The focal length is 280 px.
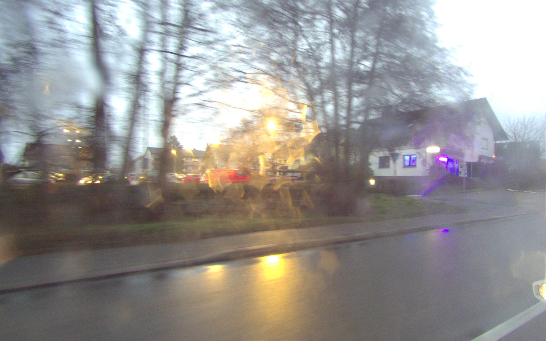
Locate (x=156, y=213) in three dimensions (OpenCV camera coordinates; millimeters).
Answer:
(-3566, 1195, 8421)

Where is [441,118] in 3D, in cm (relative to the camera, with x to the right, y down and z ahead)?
(617, -195, 1038)

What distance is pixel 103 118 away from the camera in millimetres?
8036

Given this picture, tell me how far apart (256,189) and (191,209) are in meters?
3.59

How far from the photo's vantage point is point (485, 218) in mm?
10814

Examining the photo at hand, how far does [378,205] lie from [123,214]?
38.7 ft

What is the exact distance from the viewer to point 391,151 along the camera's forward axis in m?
18.6

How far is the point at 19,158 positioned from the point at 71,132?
25.5ft

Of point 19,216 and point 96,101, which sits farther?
point 96,101

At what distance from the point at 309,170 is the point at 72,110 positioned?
3663 centimetres

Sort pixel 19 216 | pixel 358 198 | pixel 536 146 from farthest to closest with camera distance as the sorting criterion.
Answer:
1. pixel 536 146
2. pixel 358 198
3. pixel 19 216

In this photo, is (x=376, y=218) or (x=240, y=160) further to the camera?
(x=240, y=160)

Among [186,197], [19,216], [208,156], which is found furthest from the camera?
[208,156]

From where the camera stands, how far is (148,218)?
8.36m

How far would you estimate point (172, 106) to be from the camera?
31.2ft

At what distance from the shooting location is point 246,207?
45.2 feet

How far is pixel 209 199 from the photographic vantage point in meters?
13.4

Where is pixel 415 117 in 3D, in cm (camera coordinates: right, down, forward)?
(477, -180, 953)

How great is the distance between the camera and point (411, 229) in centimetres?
842

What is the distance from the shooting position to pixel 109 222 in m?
7.79

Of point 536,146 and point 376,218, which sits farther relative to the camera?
point 536,146

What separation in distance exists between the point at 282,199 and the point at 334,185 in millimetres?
2831

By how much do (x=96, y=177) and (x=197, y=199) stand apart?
5274 millimetres
